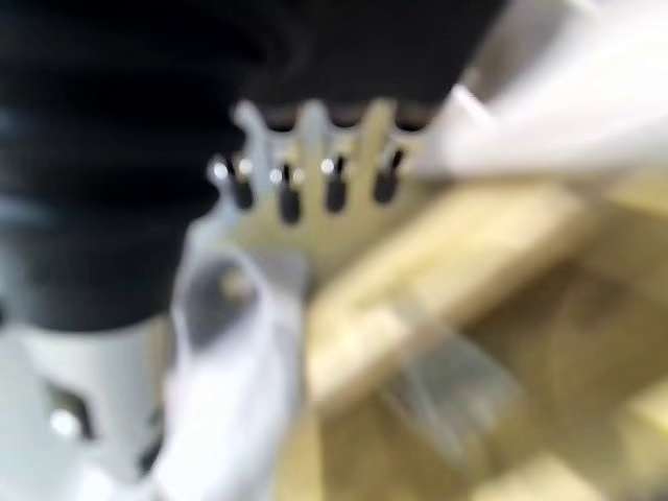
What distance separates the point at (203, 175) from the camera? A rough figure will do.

0.06 m

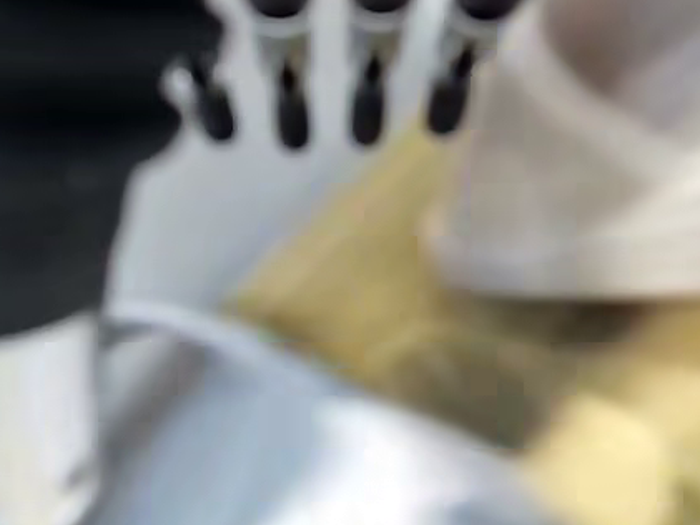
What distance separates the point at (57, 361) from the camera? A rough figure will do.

0.08 m

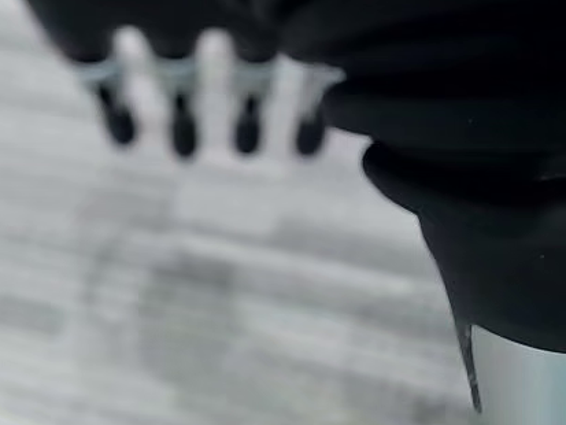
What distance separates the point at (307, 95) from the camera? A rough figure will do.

0.17 m

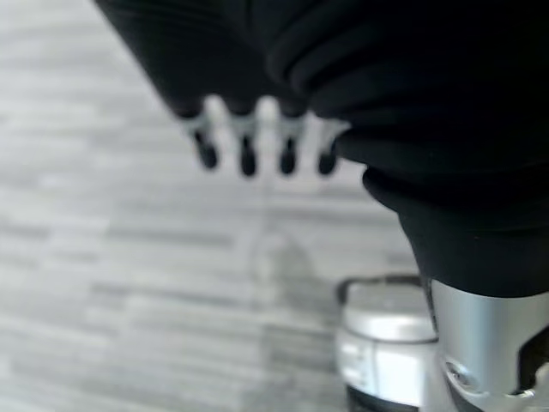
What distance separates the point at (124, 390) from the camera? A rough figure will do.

0.55 m

